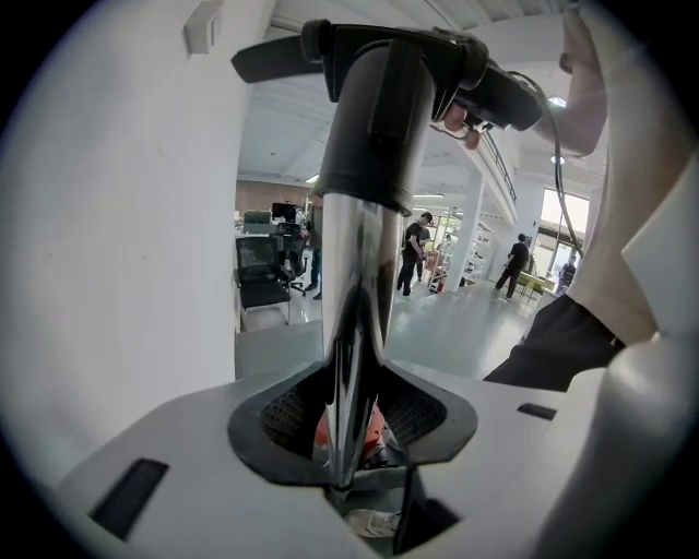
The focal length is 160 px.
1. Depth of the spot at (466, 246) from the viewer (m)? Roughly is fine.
That's 2.75m.
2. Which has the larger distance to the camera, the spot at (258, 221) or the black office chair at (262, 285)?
The spot at (258, 221) lies farther out.
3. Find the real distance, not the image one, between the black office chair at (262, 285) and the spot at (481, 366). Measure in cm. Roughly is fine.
Best guess: 243cm.
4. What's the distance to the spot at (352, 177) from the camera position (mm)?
62mm.
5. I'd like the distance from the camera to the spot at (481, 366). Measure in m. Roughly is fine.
Depth: 1.15m.
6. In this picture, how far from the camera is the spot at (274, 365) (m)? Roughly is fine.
Depth: 1.05m.
